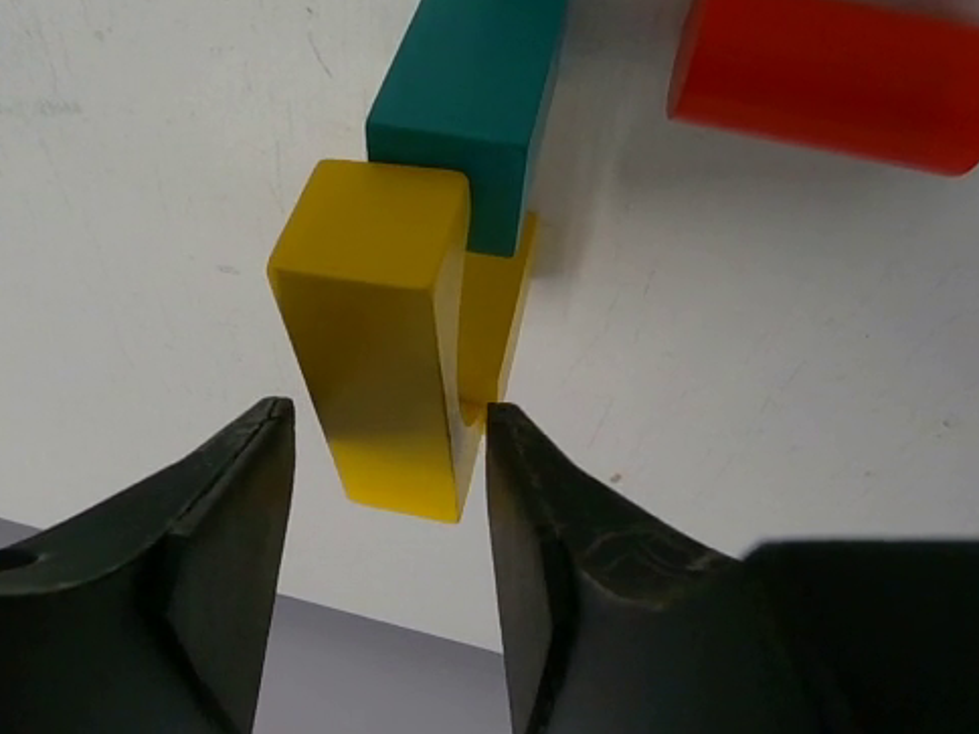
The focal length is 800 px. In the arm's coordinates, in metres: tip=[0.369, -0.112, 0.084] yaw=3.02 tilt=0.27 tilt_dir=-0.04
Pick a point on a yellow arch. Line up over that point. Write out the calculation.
Yellow arch: at (381, 332)
Going straight down, the gripper lands at: (386, 418)
Offset right in the picture: about 0.002 m
Offset up in the picture: about 0.034 m
Picture right, in the arm's axes = (cos(yaw), sin(yaw)) = (cos(3.02), sin(3.02)) = (-0.993, 0.121)
Picture up, in the arm's axes = (-sin(yaw), cos(yaw)) = (-0.121, -0.993)
Move = offset right * picture right + offset up * picture up = 0.002 * (-0.993, 0.121) + 0.034 * (-0.121, -0.993) = (-0.006, -0.034) m
New position = tip + move = (0.369, -0.112) + (-0.006, -0.034) = (0.363, -0.146) m
Distance to move = sqrt((-0.006)^2 + (-0.034)^2) = 0.035 m
Lined up to begin with (within 0.02 m)? 0.035 >= 0.02, so no
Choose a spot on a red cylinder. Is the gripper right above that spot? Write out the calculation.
Red cylinder: at (846, 73)
Going straight down, the gripper lands at: (386, 418)
Offset right in the picture: about 0.063 m
Offset up in the picture: about 0.053 m
Picture right, in the arm's axes = (cos(yaw), sin(yaw)) = (cos(3.02), sin(3.02)) = (-0.993, 0.121)
Picture up, in the arm's axes = (-sin(yaw), cos(yaw)) = (-0.121, -0.993)
Move = offset right * picture right + offset up * picture up = 0.063 * (-0.993, 0.121) + 0.053 * (-0.121, -0.993) = (-0.069, -0.045) m
New position = tip + move = (0.369, -0.112) + (-0.069, -0.045) = (0.300, -0.157) m
Distance to move = sqrt((-0.069)^2 + (-0.045)^2) = 0.082 m
Lined up (within 0.02 m)? 0.082 >= 0.02, so no
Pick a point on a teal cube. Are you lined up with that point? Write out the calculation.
Teal cube: at (472, 100)
Going straight down, the gripper lands at: (386, 418)
Offset right in the picture: about 0.007 m
Offset up in the picture: about 0.053 m
Picture right, in the arm's axes = (cos(yaw), sin(yaw)) = (cos(3.02), sin(3.02)) = (-0.993, 0.121)
Picture up, in the arm's axes = (-sin(yaw), cos(yaw)) = (-0.121, -0.993)
Move = offset right * picture right + offset up * picture up = 0.007 * (-0.993, 0.121) + 0.053 * (-0.121, -0.993) = (-0.013, -0.052) m
New position = tip + move = (0.369, -0.112) + (-0.013, -0.052) = (0.356, -0.164) m
Distance to move = sqrt((-0.013)^2 + (-0.052)^2) = 0.054 m
Lined up (within 0.02 m)? 0.054 >= 0.02, so no
